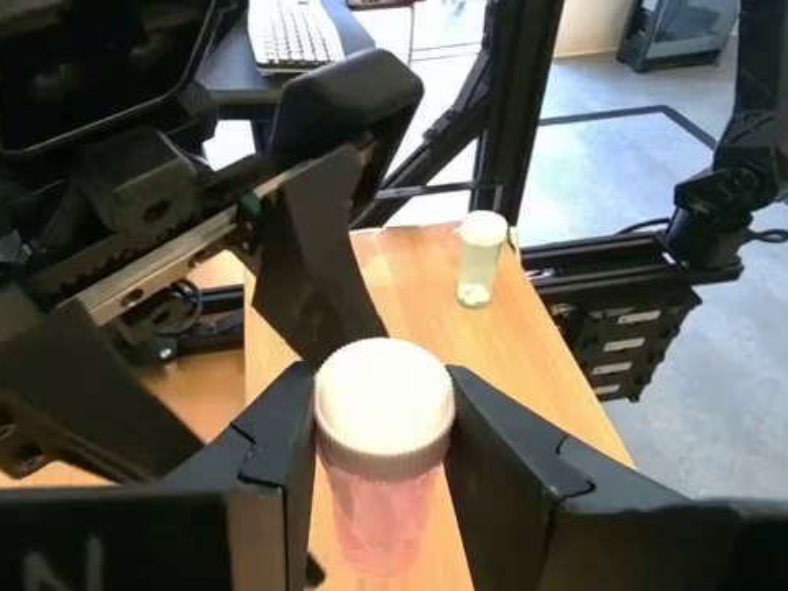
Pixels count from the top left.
1. Compute the distance along the gripper's forward axis from the finger tips to the pale yellow bottle at (481, 261). Use inches.
approx. 8.6 in
2. For the next grasp on the pale yellow bottle at (481, 261), shift left or shift right?
right
3. How far is the fingertip position from the pink bottle at (381, 430) (inches)?
approx. 0.7 in
